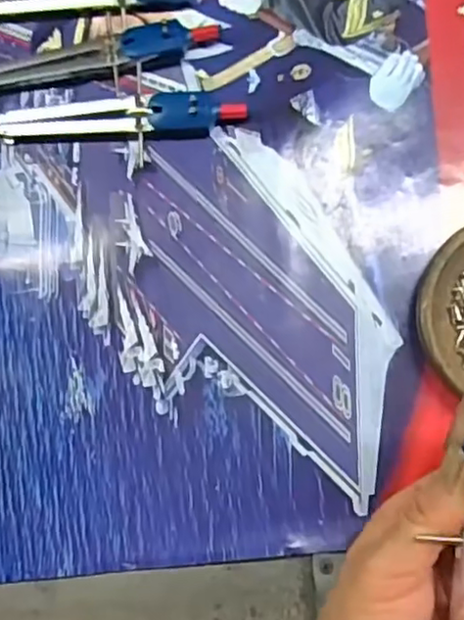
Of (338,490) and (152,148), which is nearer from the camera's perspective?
(338,490)

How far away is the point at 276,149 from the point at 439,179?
9.3cm

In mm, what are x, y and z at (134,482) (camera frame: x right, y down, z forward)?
(-53, 95, 348)

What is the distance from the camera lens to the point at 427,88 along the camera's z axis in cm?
36.9

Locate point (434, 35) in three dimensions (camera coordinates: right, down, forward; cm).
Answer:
(11.6, -15.6, 37.2)

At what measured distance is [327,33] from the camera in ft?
1.236

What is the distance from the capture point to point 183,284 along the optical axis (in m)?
0.363

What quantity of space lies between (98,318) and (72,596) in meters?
0.151

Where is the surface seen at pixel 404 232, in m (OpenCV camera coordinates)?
(0.096, -0.043, 0.358)

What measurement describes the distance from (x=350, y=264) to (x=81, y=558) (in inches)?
8.58

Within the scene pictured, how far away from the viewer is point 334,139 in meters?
0.367

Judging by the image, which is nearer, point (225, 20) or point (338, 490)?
point (338, 490)

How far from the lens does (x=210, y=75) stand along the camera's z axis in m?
0.380

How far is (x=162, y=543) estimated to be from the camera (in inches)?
13.36

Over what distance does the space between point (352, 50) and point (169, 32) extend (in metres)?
0.105

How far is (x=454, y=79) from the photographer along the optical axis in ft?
1.209

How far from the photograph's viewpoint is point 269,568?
33.6cm

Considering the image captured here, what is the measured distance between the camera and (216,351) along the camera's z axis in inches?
14.04

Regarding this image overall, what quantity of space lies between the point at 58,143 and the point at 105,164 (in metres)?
0.031

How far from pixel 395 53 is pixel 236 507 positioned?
270 mm
